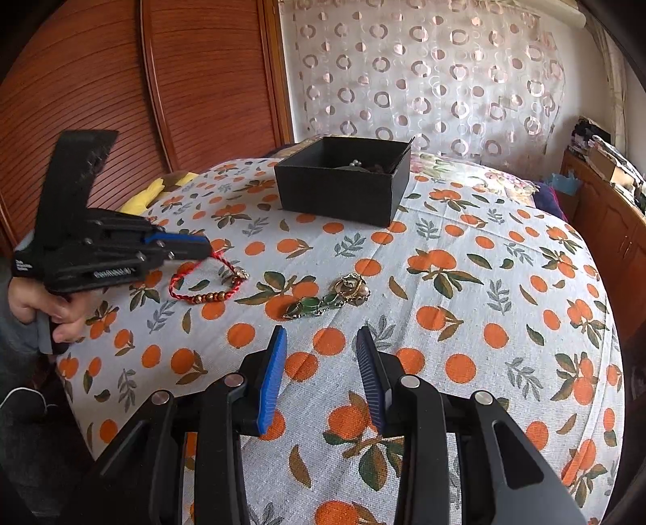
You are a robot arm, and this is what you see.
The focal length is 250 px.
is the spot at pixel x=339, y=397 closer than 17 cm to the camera yes
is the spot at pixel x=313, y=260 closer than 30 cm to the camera yes
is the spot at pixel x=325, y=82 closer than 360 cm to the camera yes
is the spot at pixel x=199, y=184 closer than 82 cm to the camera yes
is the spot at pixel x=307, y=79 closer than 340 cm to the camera yes
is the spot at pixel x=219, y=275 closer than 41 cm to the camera yes
